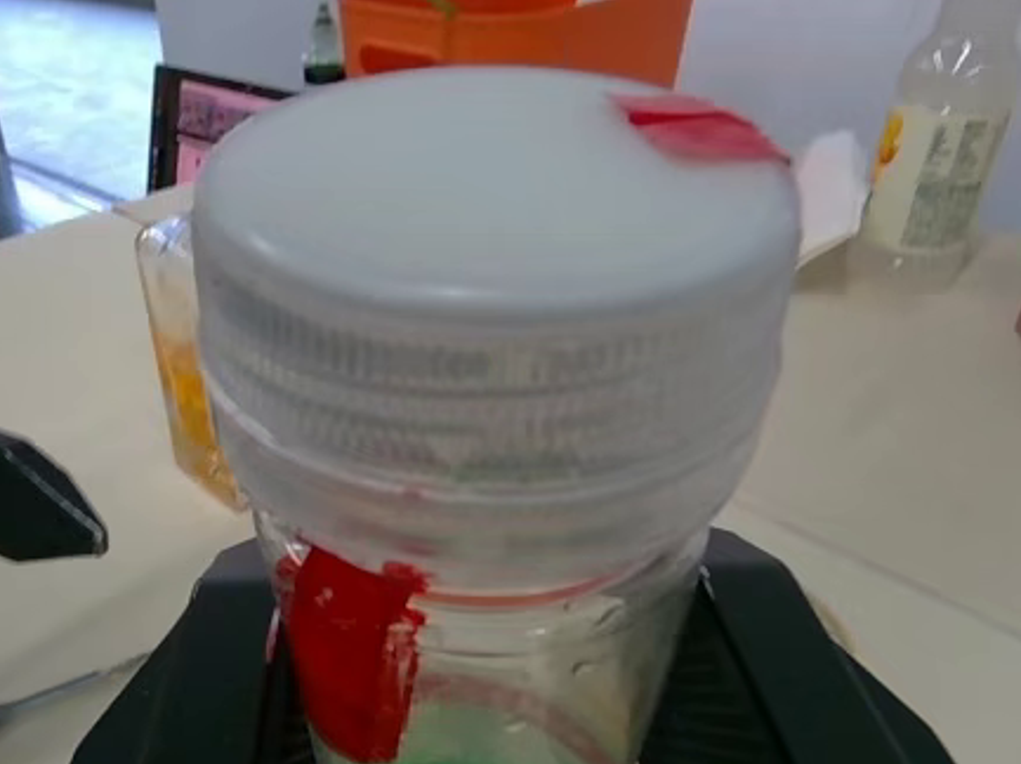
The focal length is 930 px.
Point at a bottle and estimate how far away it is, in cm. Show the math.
Position in the image: (965, 71)
Opposite edges: (899, 83), (1007, 117)
Apparent size = √((1007 − 899)² + (117 − 83)²) = 113 px
True size ≈ 5.8 cm
Depth = focal length × true size / apparent size = 930 × 5.8 / 113 = 47.7 cm
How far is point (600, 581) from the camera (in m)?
0.061
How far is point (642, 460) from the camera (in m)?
0.056
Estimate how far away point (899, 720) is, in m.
0.063
